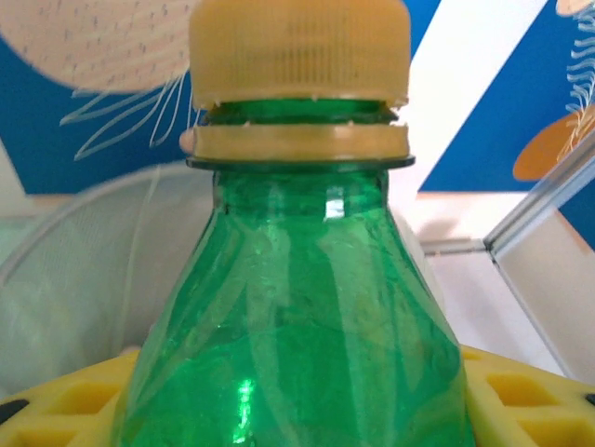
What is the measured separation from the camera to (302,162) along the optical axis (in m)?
0.076

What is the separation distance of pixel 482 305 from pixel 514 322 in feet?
0.197

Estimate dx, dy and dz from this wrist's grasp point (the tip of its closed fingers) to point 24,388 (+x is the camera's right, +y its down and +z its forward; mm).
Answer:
(-164, 63, 122)

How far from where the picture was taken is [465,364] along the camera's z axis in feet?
0.245

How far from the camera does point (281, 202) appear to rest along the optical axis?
0.078m

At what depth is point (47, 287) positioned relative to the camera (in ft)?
0.780

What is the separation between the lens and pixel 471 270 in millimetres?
696

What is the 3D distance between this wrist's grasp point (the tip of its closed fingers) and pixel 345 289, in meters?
0.031

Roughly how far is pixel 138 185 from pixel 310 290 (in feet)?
0.799

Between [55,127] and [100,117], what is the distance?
45 mm

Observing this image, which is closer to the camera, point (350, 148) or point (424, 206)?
point (350, 148)

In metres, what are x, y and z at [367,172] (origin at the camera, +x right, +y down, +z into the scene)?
(0.015, -0.011, 0.080)

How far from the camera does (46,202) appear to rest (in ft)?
1.425

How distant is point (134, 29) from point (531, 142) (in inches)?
22.13

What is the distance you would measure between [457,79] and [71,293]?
0.454m

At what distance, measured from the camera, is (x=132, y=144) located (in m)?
0.402

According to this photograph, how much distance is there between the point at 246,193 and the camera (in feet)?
0.261

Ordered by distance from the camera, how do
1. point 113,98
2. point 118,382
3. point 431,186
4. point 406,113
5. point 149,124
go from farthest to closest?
point 431,186 > point 406,113 > point 149,124 > point 113,98 > point 118,382

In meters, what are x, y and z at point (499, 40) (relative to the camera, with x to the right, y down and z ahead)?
(0.226, -0.204, 0.405)

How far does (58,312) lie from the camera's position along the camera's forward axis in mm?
254

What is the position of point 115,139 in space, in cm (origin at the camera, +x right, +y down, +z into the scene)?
(-19.7, -9.0, 39.2)

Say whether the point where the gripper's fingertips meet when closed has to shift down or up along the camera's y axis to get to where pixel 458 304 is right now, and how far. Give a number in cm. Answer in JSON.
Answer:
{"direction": "down", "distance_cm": 10.7}

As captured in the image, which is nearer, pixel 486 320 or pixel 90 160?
pixel 90 160

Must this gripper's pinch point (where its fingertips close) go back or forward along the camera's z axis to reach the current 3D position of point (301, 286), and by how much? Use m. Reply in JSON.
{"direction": "back", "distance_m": 0.020}

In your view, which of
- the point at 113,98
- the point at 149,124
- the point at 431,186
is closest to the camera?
the point at 113,98

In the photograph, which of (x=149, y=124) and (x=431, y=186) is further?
(x=431, y=186)

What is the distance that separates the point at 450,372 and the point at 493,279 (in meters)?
0.716
